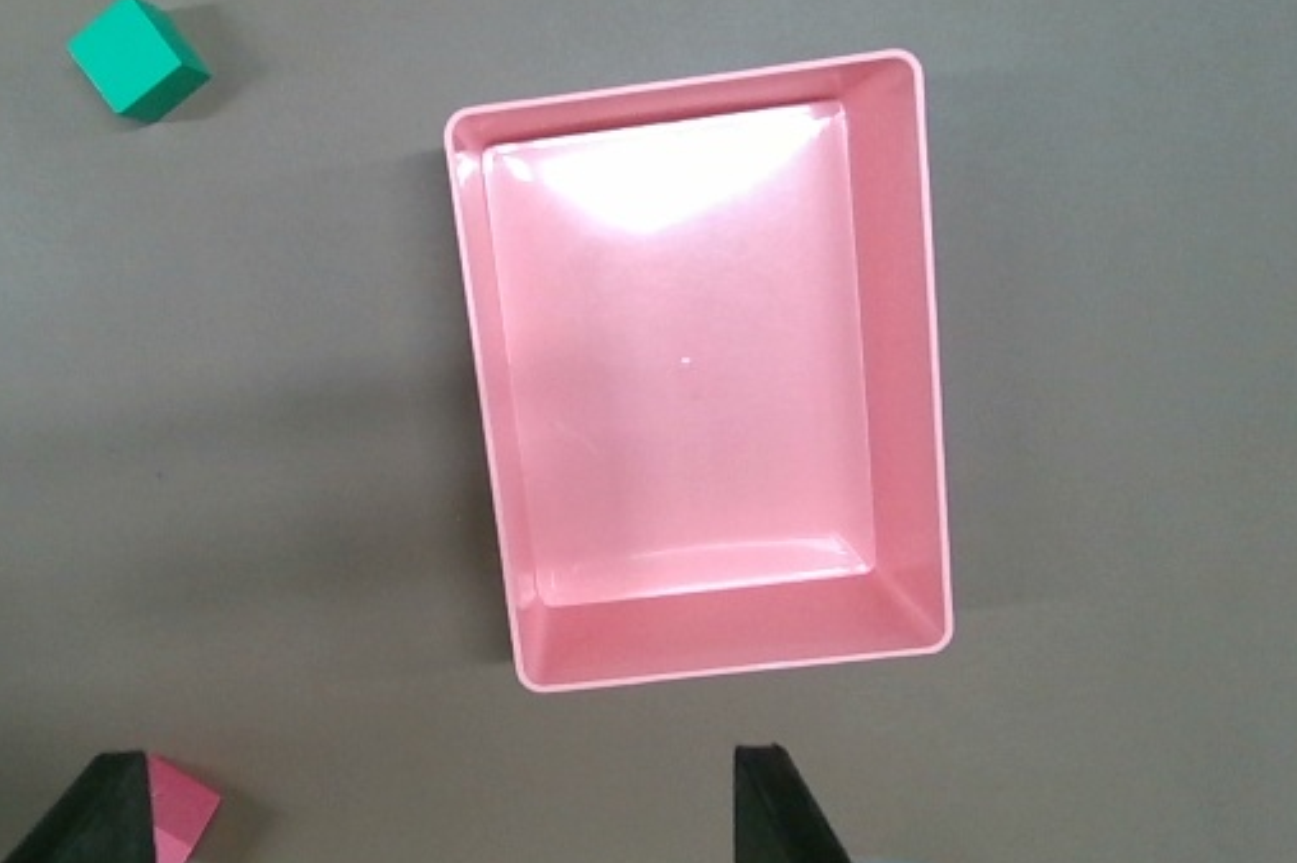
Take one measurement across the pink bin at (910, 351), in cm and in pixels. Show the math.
Physical size ≈ 32.6 cm
Opposite edges: (680, 82), (753, 670)
Apparent size = √((753 - 680)² + (670 - 82)²) = 593 px
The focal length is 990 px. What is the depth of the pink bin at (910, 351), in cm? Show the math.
Distance from the camera = focal length × physical size / apparent size = 990 × 32.6 / 593 = 54.4 cm
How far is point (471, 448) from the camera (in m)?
0.637
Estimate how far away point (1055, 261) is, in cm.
59.5
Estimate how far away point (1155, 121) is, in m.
0.577
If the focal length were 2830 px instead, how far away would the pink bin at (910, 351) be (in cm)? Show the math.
Distance from the camera = focal length × physical size / apparent size = 2830 × 32.6 / 593 = 155.6 cm
